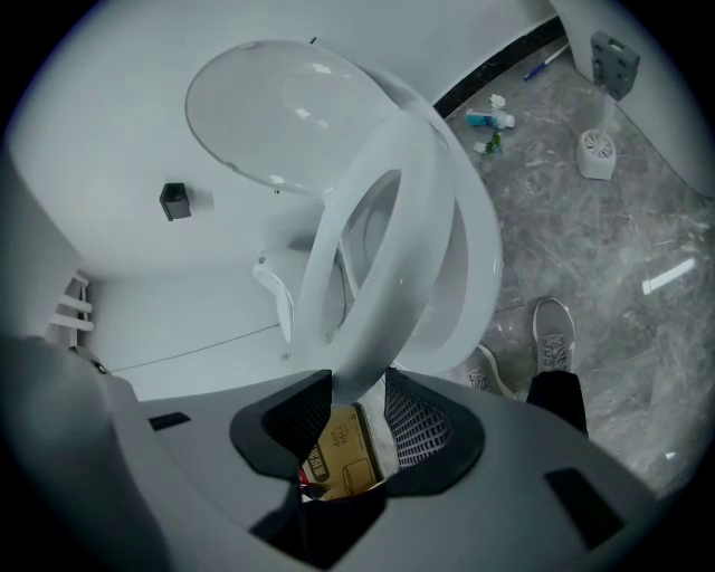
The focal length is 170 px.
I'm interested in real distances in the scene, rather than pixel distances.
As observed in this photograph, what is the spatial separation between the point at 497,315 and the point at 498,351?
121 millimetres

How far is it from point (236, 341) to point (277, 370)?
485 mm

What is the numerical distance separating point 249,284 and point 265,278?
0.592 meters

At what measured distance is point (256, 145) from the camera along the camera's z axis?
0.924 ft

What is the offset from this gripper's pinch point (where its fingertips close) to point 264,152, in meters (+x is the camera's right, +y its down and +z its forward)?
(-0.213, -0.370, 0.195)

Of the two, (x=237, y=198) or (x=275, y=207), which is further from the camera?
(x=275, y=207)

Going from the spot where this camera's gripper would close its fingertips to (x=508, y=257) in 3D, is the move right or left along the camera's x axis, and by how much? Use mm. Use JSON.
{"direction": "right", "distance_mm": 464}

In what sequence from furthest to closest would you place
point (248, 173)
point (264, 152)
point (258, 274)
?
point (258, 274) → point (248, 173) → point (264, 152)

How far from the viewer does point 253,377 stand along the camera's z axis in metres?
1.326

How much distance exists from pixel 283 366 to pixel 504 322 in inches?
69.15

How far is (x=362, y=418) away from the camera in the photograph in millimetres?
1036

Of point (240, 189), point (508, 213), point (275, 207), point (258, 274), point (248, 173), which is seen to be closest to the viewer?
point (248, 173)

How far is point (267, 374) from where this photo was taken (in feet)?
4.609

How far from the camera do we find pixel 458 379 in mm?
531

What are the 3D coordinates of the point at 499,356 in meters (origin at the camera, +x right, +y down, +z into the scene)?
(0.467, 0.228, 0.436)

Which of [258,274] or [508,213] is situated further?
[258,274]

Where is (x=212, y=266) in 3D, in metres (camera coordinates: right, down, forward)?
(-1.337, -0.196, 1.261)

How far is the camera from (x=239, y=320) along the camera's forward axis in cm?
138.4

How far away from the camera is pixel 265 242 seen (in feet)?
3.880

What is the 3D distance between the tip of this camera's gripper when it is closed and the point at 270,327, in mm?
1697

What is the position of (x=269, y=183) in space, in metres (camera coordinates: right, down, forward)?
(-0.238, -0.281, 0.381)

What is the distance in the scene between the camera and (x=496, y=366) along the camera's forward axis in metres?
0.435

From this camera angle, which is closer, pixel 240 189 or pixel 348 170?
pixel 348 170

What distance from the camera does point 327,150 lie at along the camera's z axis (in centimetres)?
31.9

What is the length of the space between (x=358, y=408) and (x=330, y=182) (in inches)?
51.73

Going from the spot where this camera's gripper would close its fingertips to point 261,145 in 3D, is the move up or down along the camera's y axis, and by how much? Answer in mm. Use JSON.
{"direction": "up", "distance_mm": 377}
